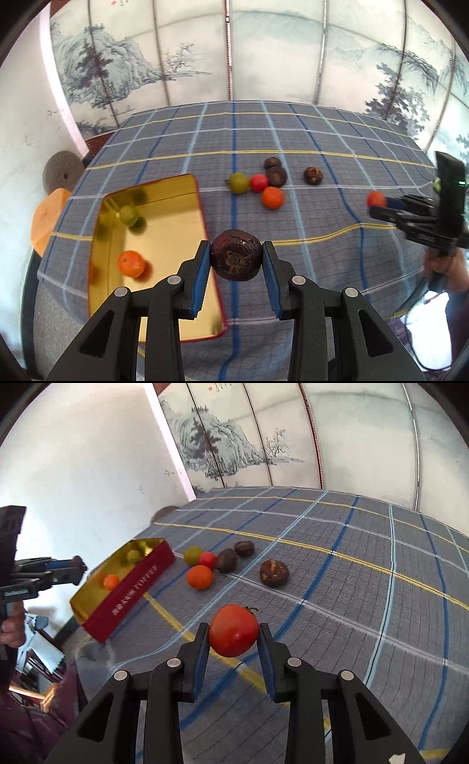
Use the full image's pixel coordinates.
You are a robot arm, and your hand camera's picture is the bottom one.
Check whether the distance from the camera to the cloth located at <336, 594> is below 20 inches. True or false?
true

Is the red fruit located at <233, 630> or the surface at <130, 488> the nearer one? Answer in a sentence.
Of the red fruit located at <233, 630> and the surface at <130, 488>, the one in front from the camera's view is the red fruit located at <233, 630>.

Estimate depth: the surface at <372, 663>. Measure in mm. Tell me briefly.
The surface at <372, 663> is at a depth of 121 millimeters.

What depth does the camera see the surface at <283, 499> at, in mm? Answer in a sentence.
In camera coordinates, the surface at <283, 499> has a depth of 468 millimeters.

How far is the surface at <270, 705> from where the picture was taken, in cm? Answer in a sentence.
In this image, the depth of the surface at <270, 705> is roughly 12.7 centimeters.

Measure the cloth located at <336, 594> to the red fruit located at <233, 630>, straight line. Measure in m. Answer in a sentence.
The distance of the cloth located at <336, 594> from the red fruit located at <233, 630> is about 0.159 meters.

